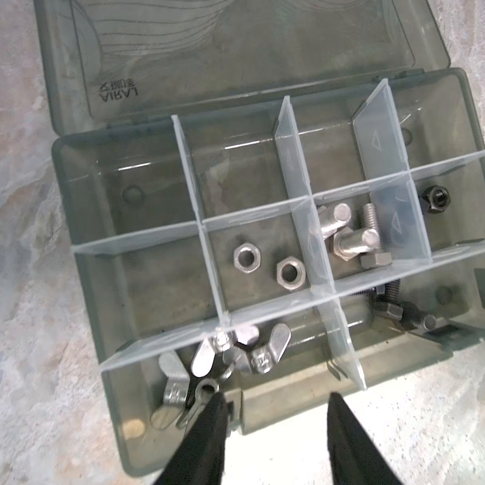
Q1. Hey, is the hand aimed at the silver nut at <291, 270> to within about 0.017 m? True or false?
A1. false

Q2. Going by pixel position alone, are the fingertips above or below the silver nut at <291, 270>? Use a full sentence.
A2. In the image, the fingertips are below the silver nut at <291, 270>.

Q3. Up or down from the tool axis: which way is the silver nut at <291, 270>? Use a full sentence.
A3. To aim directly at the silver nut at <291, 270>, the end effector must shift, in its own frame, down.

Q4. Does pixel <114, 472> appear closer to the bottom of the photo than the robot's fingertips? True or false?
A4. True.

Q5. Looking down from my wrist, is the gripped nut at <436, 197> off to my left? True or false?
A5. false

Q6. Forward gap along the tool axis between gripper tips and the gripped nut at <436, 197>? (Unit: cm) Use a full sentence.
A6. The remaining forward travel before the fingers are even with the gripped nut at <436, 197> is 17.5 cm.

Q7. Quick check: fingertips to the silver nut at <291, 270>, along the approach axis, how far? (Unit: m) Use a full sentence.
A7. In the pointing direction, the distance still to close between the jaws and the silver nut at <291, 270> is 0.133 m.

